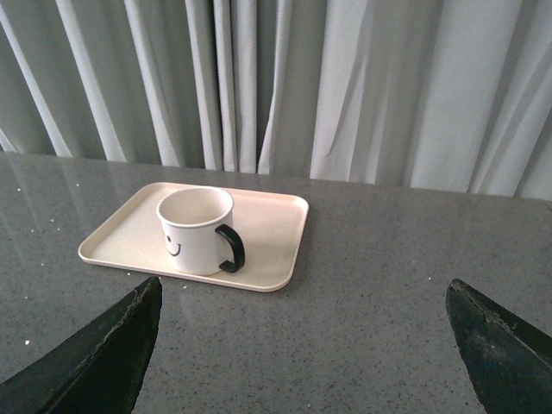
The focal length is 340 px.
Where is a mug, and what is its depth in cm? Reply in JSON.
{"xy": [202, 241], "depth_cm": 40.3}
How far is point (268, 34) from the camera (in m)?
0.556
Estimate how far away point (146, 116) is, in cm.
70.7
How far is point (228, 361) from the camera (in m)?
0.340
